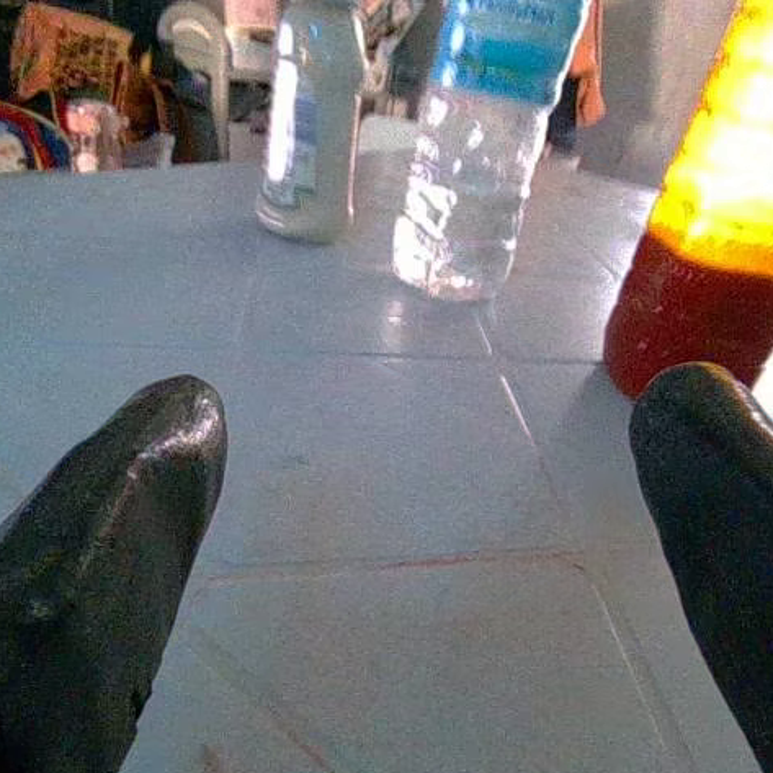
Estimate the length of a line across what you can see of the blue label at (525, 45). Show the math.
Physical size ≈ 5.6 cm
Edges: (441, 29), (572, 54)
Size in the image = √((572 − 441)² + (54 − 29)²) = 133 px
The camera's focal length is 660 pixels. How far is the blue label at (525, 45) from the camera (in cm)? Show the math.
Depth = focal length × physical size ÷ size in the image = 660 × 5.6 ÷ 133 = 27.8 cm
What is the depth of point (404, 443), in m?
0.216
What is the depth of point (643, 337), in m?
0.262
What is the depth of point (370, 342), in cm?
27.6
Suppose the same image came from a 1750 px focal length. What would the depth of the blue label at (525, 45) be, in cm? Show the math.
Depth = focal length × physical size ÷ size in the image = 1750 × 5.6 ÷ 133 = 73.7 cm
